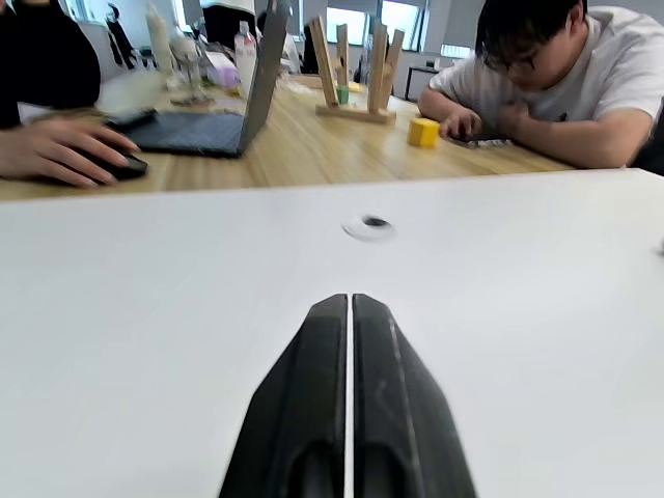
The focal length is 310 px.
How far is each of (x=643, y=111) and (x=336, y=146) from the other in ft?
1.903

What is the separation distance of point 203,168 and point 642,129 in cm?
78.4

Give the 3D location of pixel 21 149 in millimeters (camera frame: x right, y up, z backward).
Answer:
(-381, 143, -371)

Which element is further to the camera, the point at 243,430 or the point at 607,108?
the point at 607,108

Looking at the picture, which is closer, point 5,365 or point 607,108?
point 5,365

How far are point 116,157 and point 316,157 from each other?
0.958ft

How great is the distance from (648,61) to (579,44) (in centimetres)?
13.7

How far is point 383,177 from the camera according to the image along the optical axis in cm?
49.4

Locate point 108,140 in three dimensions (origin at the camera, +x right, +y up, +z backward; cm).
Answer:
(-30.8, 17.1, -42.0)

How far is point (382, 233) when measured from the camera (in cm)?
33.3

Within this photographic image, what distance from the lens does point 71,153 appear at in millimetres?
377

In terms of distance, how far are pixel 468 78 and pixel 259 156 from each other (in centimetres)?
64.7

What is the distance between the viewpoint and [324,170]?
49.8 centimetres

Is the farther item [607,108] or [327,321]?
[607,108]

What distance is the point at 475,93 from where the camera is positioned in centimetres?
83.2

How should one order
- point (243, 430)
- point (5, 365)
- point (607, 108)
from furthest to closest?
1. point (607, 108)
2. point (5, 365)
3. point (243, 430)

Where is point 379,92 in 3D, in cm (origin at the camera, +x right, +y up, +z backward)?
(10.7, 46.1, -82.6)

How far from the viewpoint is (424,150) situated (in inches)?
26.00

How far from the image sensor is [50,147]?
371 millimetres

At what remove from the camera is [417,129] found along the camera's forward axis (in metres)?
0.680

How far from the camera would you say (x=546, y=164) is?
2.136ft

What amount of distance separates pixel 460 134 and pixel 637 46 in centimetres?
37.0

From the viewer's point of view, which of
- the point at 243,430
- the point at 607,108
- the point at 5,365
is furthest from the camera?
the point at 607,108
